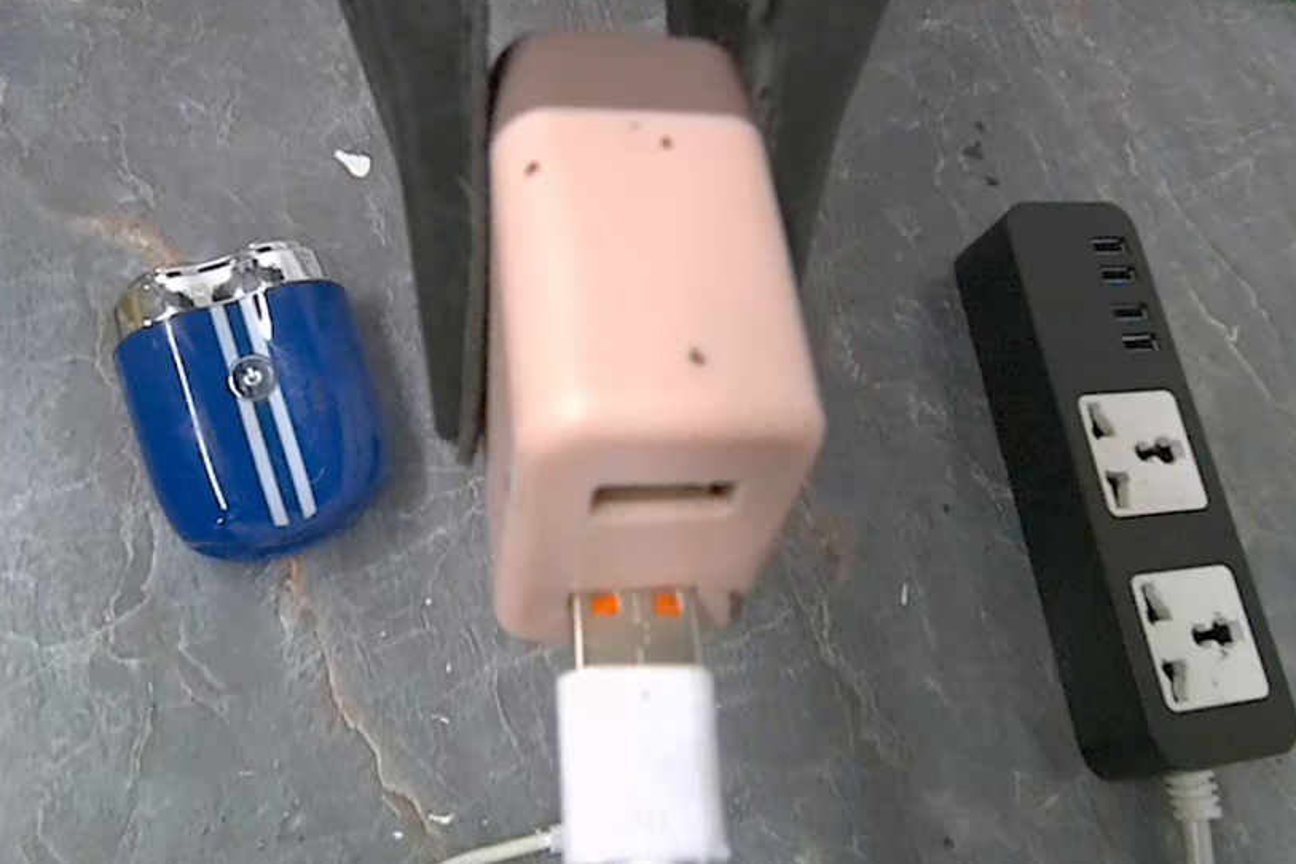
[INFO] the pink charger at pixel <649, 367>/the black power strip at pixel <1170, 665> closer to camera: The pink charger
